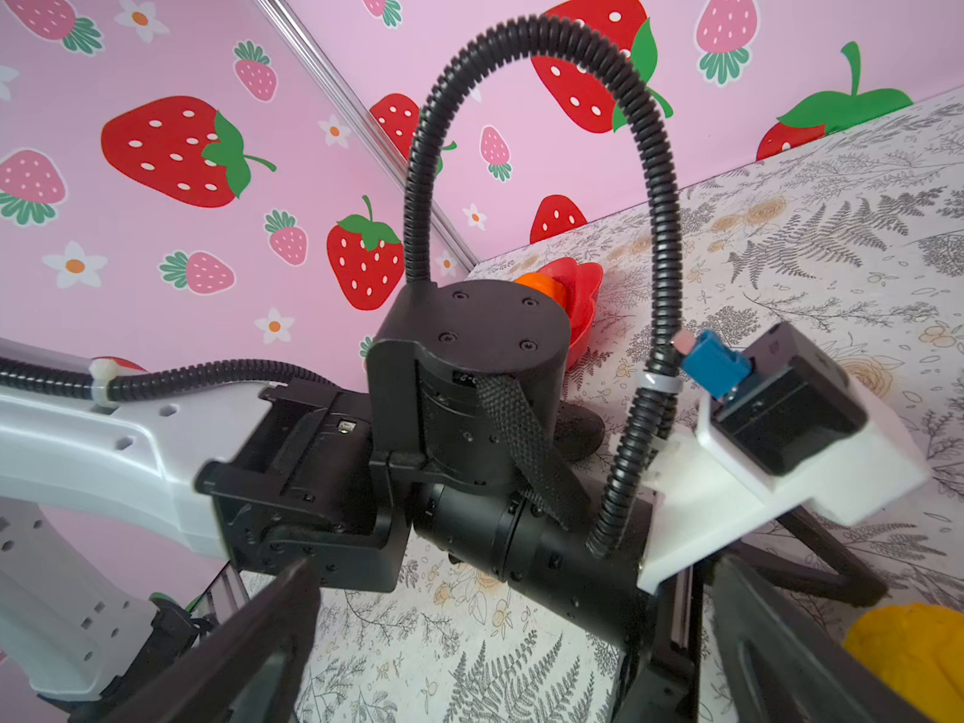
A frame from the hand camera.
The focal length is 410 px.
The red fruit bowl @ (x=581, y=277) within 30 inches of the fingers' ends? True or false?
true
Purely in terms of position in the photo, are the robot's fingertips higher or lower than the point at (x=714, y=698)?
higher
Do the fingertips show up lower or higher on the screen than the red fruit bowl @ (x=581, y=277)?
lower
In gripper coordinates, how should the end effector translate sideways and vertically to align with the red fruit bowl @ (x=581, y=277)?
right: 3.3 inches and down: 2.3 inches
